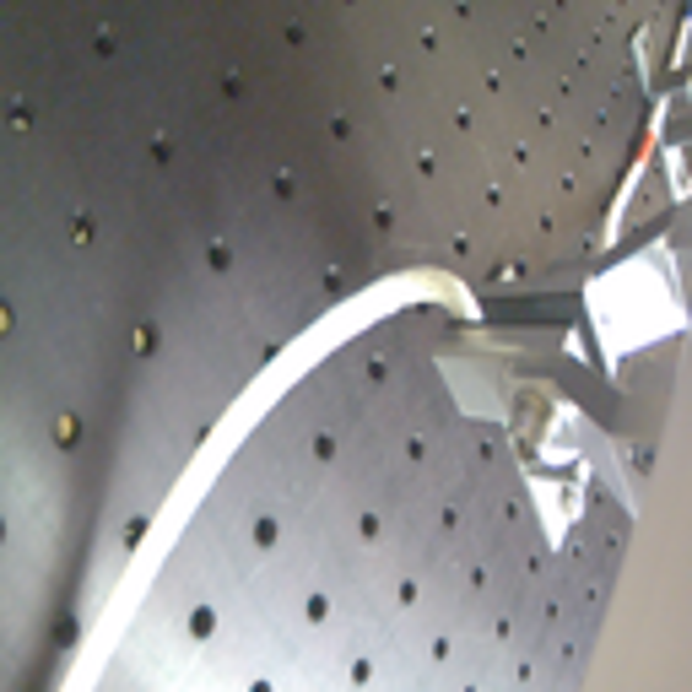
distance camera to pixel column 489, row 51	20 cm
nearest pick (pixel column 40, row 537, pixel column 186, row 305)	pixel column 40, row 537
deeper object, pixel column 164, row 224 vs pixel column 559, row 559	pixel column 559, row 559
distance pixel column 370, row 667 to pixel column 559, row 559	10 cm
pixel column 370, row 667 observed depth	16 cm
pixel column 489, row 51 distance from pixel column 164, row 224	14 cm
